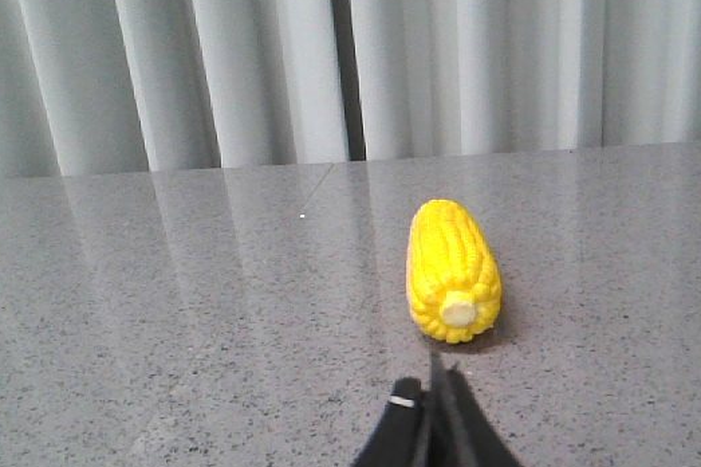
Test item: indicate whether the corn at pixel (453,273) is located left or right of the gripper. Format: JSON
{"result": "right"}

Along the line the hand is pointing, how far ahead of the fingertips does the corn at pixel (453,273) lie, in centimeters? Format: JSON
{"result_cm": 21.3}

